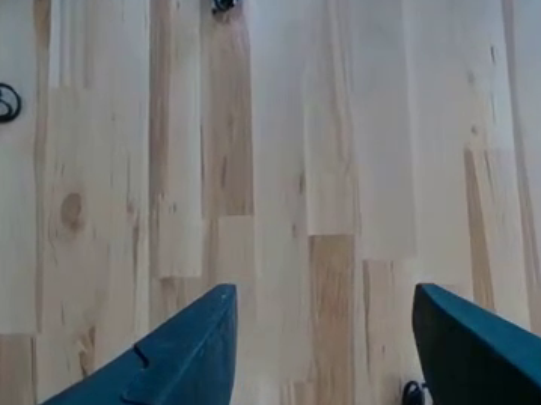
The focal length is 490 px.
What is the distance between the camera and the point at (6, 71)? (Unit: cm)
approx. 44.2 centimeters
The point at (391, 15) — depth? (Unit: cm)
approx. 43.6 centimeters
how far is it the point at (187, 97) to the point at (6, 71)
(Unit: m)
approx. 0.164 meters
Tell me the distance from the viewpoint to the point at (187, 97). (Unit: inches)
approx. 17.0 inches
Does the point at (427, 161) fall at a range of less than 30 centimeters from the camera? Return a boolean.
false
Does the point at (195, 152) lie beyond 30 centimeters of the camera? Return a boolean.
true
